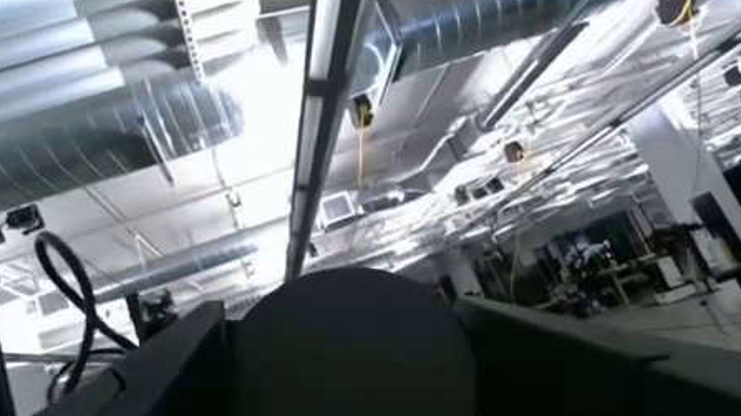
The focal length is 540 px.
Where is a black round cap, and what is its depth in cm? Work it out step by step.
Location: (352, 367)
Edges: (229, 396), (474, 396)
Apparent span = 474 - 229 = 245 px
Actual span: about 4.1 cm
Distance = focal length * actual span / apparent span = 540 * 4.1 / 245 = 9.0 cm
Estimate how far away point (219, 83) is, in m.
2.672
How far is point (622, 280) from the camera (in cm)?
580.7
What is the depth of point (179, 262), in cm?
559.0
